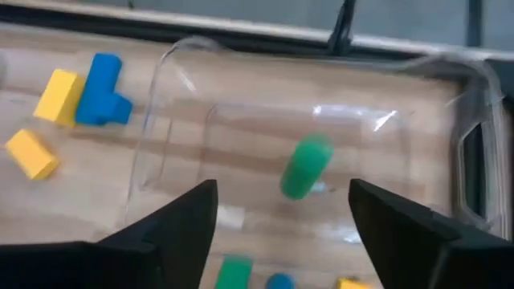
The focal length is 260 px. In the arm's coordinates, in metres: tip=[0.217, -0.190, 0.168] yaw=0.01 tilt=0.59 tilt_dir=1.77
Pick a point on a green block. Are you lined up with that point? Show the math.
Green block: pixel (305, 167)
Spot straight below the gripper: (293, 198)
Offset right in the picture: about 0.014 m
Offset up in the picture: about 0.031 m
Picture right, in the arm's axes = (cos(yaw), sin(yaw)) = (cos(0.01), sin(0.01)) = (1.000, 0.010)
Picture up, in the arm's axes = (-sin(yaw), cos(yaw)) = (-0.010, 1.000)
Move = offset right * picture right + offset up * picture up = 0.014 * (1.000, 0.010) + 0.031 * (-0.010, 1.000) = (0.014, 0.031) m
Goal = tip + move = (0.217, -0.190) + (0.014, 0.031) = (0.231, -0.159) m
Distance to move = sqrt(0.014^2 + 0.031^2) = 0.034 m
Lined up (within 0.02 m)? 0.034 >= 0.02, so no
